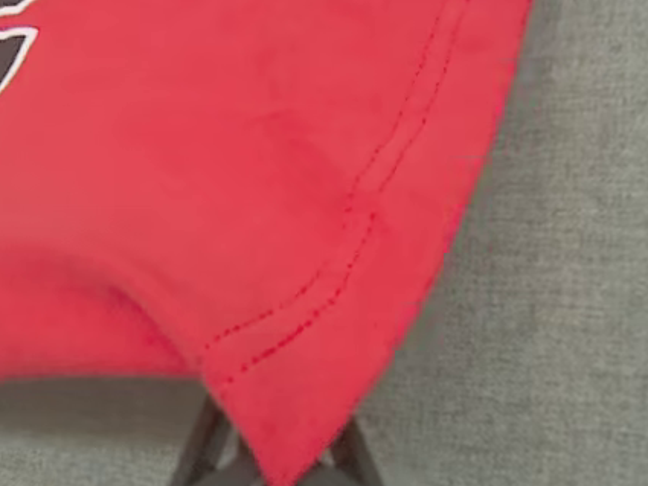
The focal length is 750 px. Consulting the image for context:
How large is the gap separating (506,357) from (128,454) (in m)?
0.08

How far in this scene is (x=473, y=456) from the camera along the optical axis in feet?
0.43

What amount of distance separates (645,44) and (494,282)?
54 mm

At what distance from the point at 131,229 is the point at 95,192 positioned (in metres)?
0.02

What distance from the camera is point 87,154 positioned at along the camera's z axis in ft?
0.54

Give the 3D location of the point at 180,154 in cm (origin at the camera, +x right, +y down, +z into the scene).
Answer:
(-2.9, -1.8, 15.4)

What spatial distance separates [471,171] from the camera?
14.0cm

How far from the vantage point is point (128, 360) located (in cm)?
13.4

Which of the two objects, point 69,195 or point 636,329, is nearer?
point 636,329

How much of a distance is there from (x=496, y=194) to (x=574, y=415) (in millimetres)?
44

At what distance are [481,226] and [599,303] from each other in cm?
2.6

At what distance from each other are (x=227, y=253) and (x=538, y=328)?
0.06 meters

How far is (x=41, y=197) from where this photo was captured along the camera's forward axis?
0.514 ft

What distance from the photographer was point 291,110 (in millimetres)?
155

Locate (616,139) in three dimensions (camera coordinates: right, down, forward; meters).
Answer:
(0.053, -0.018, 0.145)

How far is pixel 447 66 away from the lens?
0.494 feet

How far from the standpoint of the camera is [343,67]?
0.516 ft

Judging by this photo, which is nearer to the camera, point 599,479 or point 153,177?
point 599,479

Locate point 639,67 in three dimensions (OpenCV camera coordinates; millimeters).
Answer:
(58, -32, 150)

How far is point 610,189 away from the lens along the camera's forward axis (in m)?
0.14

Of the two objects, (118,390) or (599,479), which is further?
(118,390)
